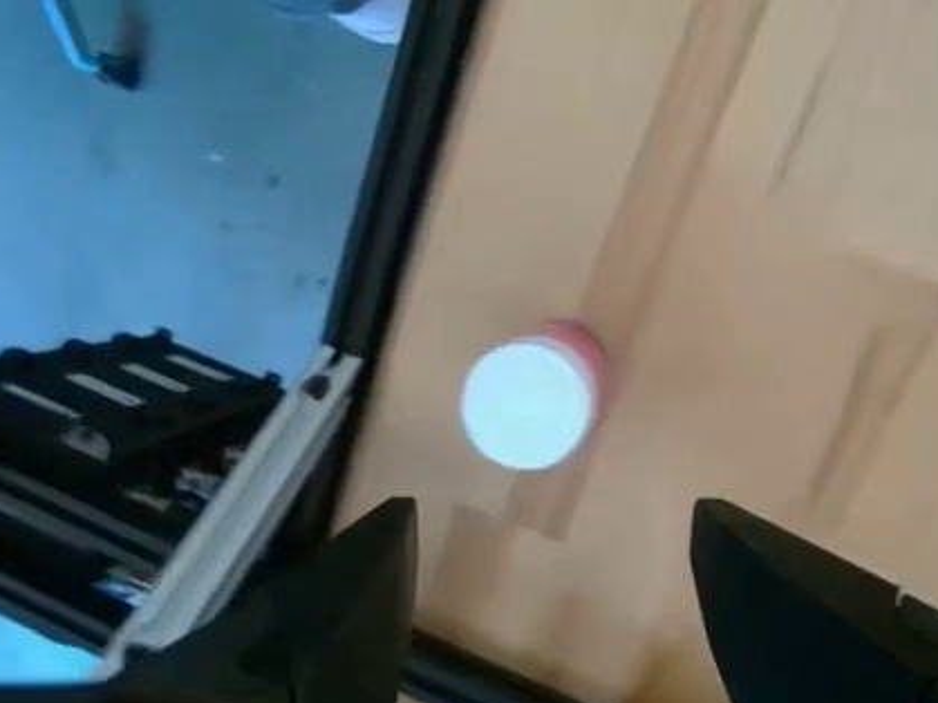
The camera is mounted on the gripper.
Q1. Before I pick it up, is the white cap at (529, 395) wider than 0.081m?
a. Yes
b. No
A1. b.

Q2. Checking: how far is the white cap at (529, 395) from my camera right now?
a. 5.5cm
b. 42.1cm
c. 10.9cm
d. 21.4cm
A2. d.

